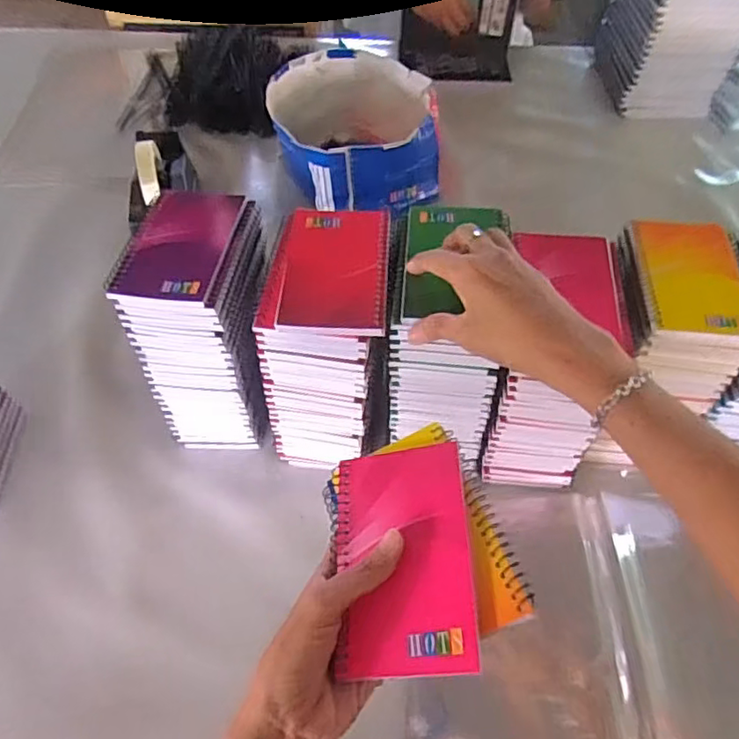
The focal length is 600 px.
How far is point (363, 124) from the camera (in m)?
0.798
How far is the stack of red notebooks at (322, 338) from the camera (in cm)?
57.0
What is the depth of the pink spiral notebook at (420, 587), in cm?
35.4
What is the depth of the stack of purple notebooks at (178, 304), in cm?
58.5
